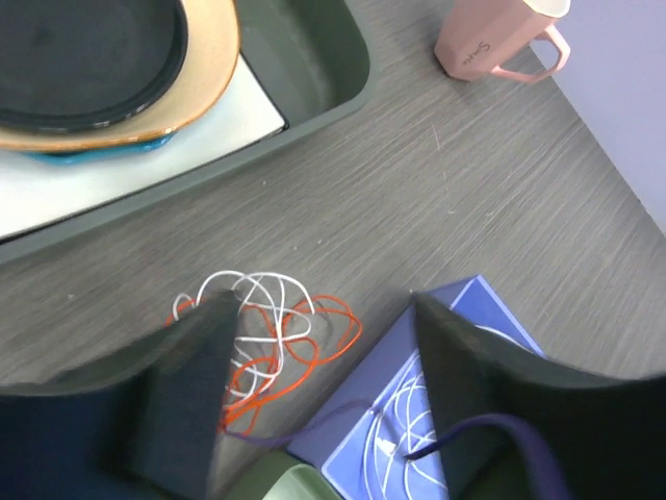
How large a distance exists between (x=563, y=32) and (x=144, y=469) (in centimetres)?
64.4

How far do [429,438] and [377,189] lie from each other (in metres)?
0.210

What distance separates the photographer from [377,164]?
37.4 cm

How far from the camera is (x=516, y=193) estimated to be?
1.443ft

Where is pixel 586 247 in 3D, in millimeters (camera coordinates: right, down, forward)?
(289, -6, 464)

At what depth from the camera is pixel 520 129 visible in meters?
0.472

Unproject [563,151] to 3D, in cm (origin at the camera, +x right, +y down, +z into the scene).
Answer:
(28.0, -12.3, 49.4)

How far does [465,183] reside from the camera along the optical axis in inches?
16.23

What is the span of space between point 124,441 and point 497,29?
426 millimetres

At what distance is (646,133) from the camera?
51.9cm

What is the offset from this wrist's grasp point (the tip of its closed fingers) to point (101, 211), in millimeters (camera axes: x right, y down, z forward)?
(-119, -39, 64)

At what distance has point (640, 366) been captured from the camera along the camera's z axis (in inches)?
17.58

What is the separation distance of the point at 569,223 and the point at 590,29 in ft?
0.824

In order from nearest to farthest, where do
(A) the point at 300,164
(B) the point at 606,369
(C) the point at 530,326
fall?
1. (A) the point at 300,164
2. (C) the point at 530,326
3. (B) the point at 606,369

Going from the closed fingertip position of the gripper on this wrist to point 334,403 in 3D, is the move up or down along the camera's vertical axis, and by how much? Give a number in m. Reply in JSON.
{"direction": "down", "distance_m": 0.087}

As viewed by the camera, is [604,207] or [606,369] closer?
[606,369]

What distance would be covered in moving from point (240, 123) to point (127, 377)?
0.780 feet

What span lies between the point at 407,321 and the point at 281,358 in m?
0.100

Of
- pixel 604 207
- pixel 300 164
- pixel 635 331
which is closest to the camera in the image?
pixel 300 164

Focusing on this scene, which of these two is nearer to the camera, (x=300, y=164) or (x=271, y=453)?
(x=271, y=453)

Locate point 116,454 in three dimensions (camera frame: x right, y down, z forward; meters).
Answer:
(-0.035, 0.032, 0.065)

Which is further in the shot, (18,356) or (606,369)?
(606,369)

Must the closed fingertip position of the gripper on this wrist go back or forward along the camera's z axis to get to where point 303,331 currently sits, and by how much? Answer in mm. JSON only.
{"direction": "forward", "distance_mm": 156}

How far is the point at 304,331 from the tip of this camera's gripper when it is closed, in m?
0.162

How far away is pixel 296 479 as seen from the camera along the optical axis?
0.272 metres

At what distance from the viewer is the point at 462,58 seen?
0.413 meters

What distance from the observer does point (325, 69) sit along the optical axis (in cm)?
35.9
